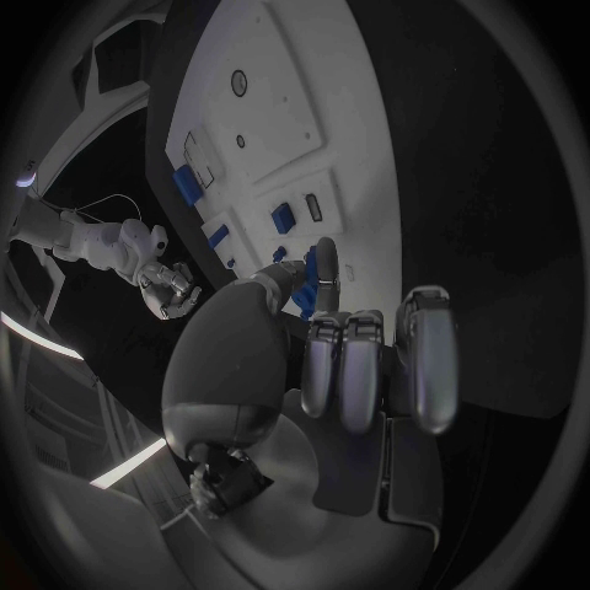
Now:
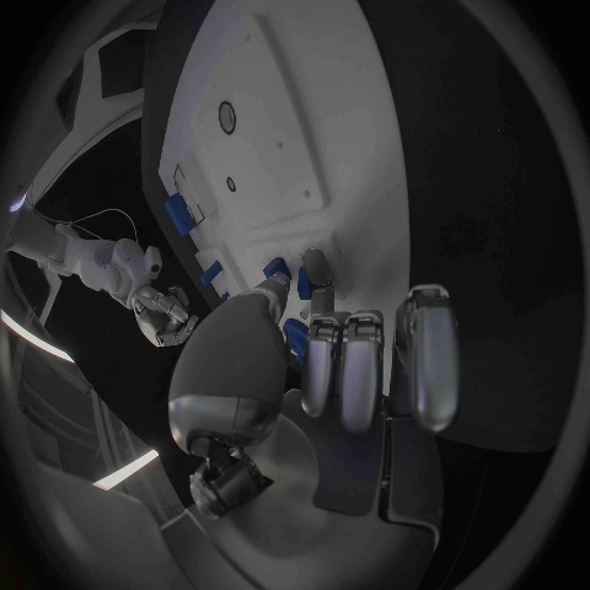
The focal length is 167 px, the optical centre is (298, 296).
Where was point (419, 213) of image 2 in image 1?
[401, 142]
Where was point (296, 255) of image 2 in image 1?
[300, 196]
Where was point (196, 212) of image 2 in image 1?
[205, 175]
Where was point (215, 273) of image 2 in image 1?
[221, 237]
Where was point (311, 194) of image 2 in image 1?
[311, 136]
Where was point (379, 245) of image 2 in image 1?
[371, 175]
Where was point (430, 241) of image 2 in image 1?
[414, 166]
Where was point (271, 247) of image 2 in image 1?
[276, 195]
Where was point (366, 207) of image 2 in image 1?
[358, 143]
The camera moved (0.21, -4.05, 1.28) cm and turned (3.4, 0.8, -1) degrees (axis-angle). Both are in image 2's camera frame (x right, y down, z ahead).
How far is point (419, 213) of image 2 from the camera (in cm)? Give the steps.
Same point in image 1: (401, 142)
Lens distortion: too large to triangulate
Depth by eye ~ 7.6 cm
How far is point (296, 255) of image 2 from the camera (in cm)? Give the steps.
Same point in image 1: (300, 196)
Lens distortion: too large to triangulate
Depth by eye ~ 14.5 cm
